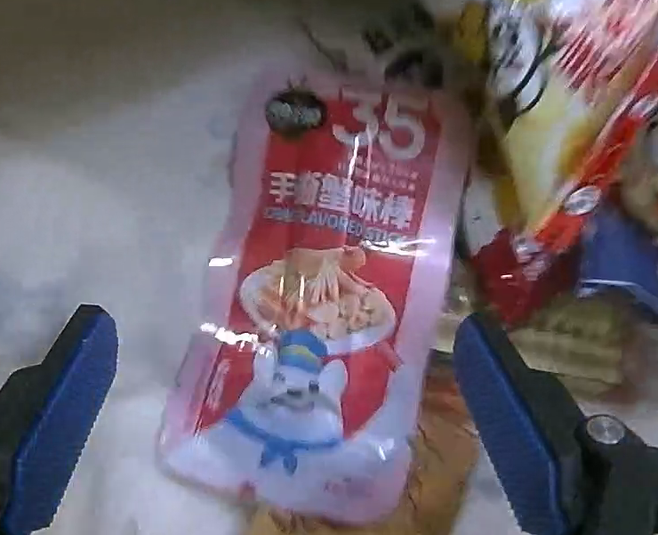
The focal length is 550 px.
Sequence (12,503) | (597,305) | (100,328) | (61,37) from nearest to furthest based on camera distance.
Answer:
1. (12,503)
2. (100,328)
3. (61,37)
4. (597,305)

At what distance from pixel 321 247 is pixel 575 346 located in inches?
3.23

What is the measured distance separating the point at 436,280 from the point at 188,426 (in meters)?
0.07

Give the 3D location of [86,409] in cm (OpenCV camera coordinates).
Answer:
(-4.3, 2.8, 9.1)

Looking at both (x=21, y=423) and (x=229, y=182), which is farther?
(x=229, y=182)

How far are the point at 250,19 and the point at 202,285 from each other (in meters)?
0.07

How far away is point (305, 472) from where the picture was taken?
0.12 meters

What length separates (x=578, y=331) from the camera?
14.8 cm

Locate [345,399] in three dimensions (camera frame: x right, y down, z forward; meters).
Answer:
(0.004, 0.031, 0.125)

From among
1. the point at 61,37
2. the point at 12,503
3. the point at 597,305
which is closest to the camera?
the point at 12,503

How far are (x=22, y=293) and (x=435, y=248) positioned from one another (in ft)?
0.33

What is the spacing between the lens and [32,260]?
4.68 inches

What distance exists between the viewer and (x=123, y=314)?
4.93 inches

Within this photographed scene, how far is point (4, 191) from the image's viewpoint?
0.383 ft

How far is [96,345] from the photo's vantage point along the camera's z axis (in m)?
0.10

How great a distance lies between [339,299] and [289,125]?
4.5 cm

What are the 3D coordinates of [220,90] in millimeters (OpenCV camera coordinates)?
(-28, -45, 133)

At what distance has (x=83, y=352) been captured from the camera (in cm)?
9.1

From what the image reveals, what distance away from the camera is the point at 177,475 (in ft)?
0.42

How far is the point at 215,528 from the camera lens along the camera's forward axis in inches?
5.02

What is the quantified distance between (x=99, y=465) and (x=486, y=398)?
91 millimetres

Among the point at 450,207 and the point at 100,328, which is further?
the point at 450,207
